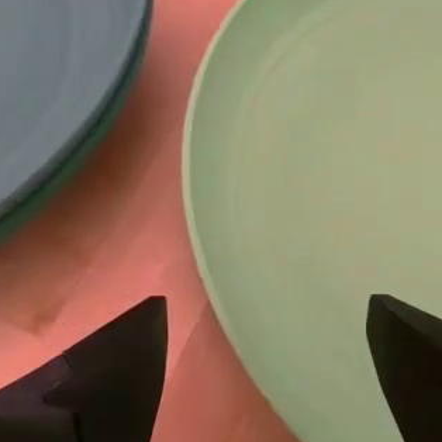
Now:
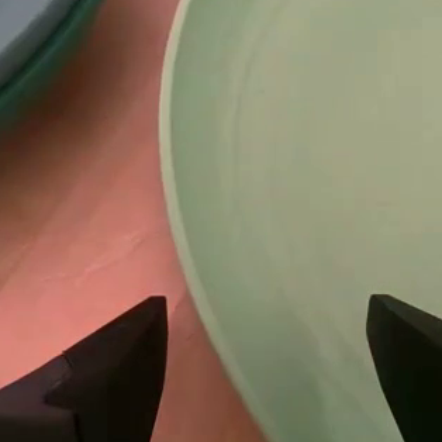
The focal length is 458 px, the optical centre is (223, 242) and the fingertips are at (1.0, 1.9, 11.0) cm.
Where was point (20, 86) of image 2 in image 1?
[81, 157]
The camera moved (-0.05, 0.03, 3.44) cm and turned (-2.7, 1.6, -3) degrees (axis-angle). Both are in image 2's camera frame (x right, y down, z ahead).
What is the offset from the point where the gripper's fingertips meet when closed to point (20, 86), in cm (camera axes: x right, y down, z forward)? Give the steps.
In image 1: (81, 157)
Lens distortion: small
Without the rotation = (81, 157) rotated by (2.7, -1.6, 3) degrees = (71, 126)
Shift in x = 71 − 20 = 51 px
Pixels from centre = 71 − 223 = -152 px
Depth = (focal length × move right − pixels from centre × move ahead) / shift = (458 × (-0.05) − (-152) × 3.44) / 51 = (-22.9 − (-522.88)) / 51 = 499.98 / 51 = 9.8 cm
Right of the camera = (x − centre x) × depth / focal length = (20 − 223) × 9.8 / 458 = -4.3 cm
Down from the camera = (y − centre y) × depth / focal length = (86 − 242) × 9.8 / 458 = -3.3 cm
From the fingertips = (right, down, depth) − fingertips = (-4.3, -3.3, 9.8) − (1.0, 1.9, 11.0) = (-5.3, -5.2, -1.2) cm
Between the fingers? no
